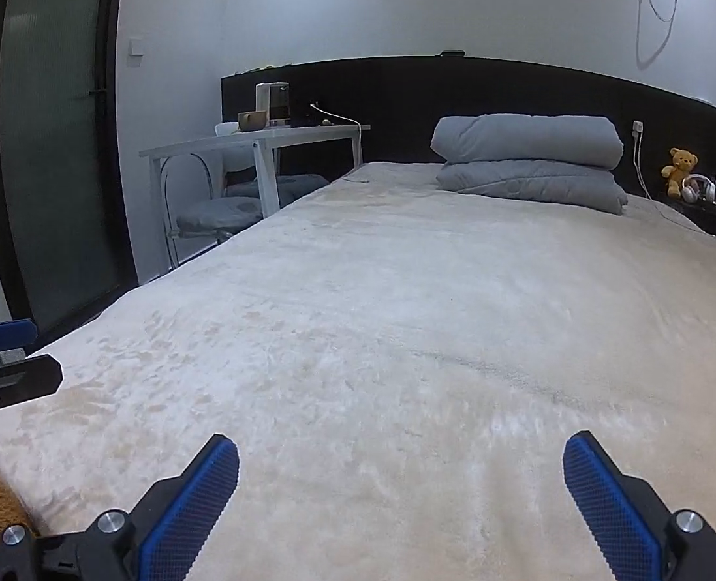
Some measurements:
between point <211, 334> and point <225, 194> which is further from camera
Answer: point <225, 194>
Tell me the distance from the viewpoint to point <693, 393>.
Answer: 12.4 inches
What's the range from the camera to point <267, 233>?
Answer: 35.3 inches
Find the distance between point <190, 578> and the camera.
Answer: 8.0 inches
